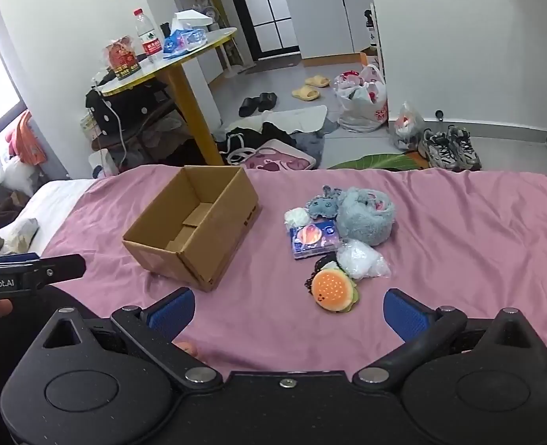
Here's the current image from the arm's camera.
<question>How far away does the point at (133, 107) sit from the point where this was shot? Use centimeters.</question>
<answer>The point at (133, 107) sits about 130.6 cm away.</answer>
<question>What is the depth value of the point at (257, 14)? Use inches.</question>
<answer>100.3 in, roughly.</answer>
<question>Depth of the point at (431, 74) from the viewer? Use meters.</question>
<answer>It's 1.088 m away.</answer>
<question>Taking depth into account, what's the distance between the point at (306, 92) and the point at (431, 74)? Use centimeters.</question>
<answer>Roughly 93.7 cm in a straight line.</answer>
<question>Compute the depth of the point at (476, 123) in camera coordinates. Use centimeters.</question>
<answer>112.4 cm or so.</answer>
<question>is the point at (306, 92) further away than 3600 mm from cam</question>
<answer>No</answer>
